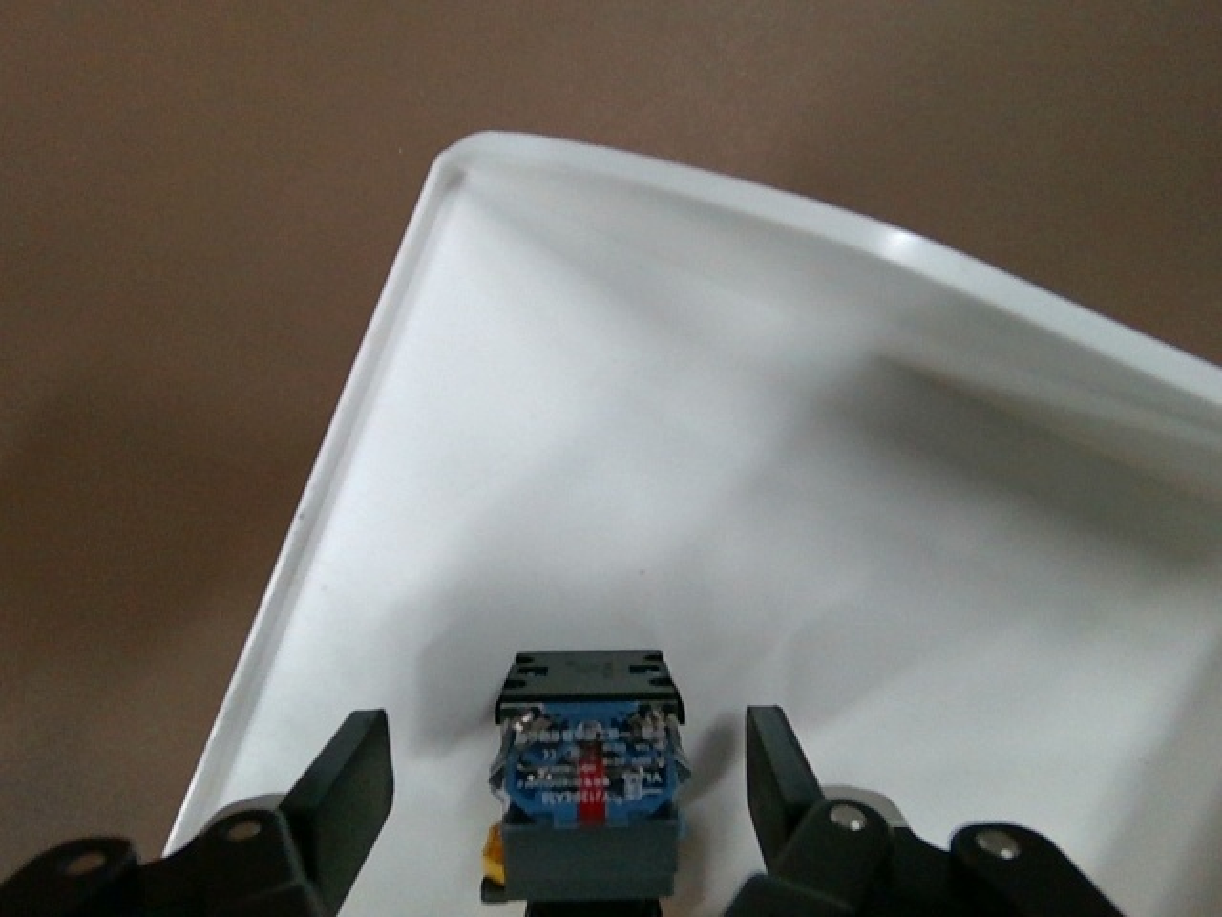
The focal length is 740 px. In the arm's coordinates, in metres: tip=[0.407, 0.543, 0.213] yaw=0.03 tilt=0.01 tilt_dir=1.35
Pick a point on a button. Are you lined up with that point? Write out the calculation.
Button: at (583, 772)
Where the gripper would land: (567, 730)
Error right in the picture ≈ 0.005 m
Error up in the picture ≈ 0.012 m (measured parallel to the ground, though from here the point appears below the landing spot)
Picture right, in the arm's axes = (cos(yaw), sin(yaw)) = (cos(0.03), sin(0.03)) = (1.000, 0.030)
Picture up, in the arm's axes = (-sin(yaw), cos(yaw)) = (-0.030, 1.000)
Move = error right × picture right + error up × picture up = 0.005 × (1.000, 0.030) + 0.012 × (-0.030, 1.000) = (0.005, 0.012) m
New position = tip + move = (0.407, 0.543) + (0.005, 0.012) = (0.412, 0.555) m
Length of the move = √(0.005² + 0.012²) = 0.013 m
Lined up (within 0.02 m)? 0.013 < 0.02, so yes
